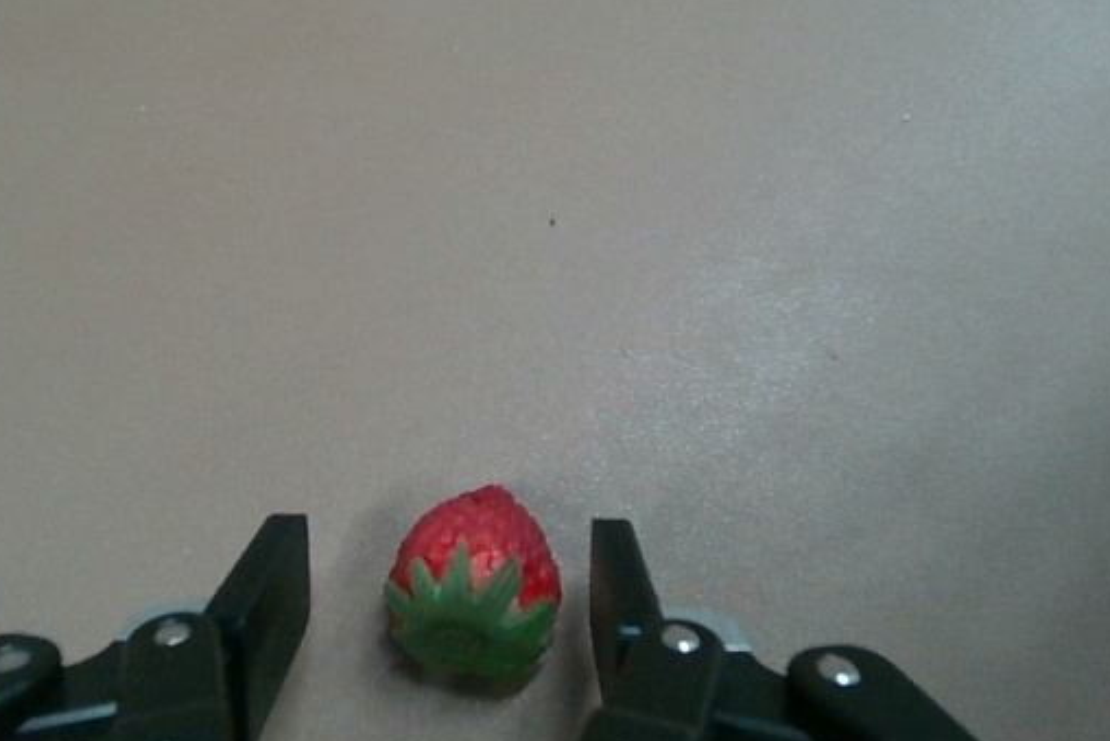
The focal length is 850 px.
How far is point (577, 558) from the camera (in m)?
0.169
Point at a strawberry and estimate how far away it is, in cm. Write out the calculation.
Pixel: (473, 591)
Opposite edges: (473, 492), (473, 674)
Size in pixels = 674 − 492 = 182 px
Actual size ≈ 3.1 cm
Depth = focal length × actual size / size in pixels = 850 × 3.1 / 182 = 14.5 cm
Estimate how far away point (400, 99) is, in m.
0.227
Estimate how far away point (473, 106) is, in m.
0.226
